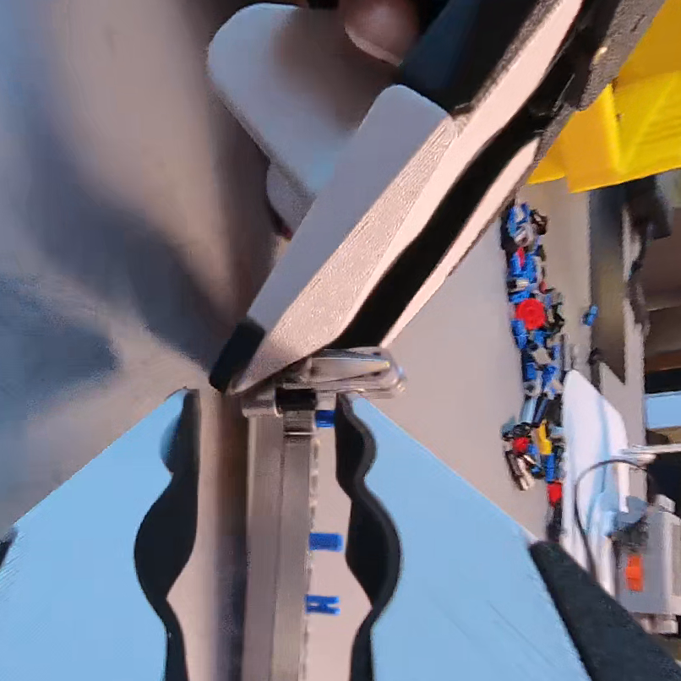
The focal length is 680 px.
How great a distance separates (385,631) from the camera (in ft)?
0.25

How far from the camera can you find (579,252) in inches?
19.89

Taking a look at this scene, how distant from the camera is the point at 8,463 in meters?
0.12

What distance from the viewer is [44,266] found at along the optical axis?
0.14 meters

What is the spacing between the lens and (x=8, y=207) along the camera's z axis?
0.14m

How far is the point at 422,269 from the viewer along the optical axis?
0.19 metres

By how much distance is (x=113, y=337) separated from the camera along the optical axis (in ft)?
0.49
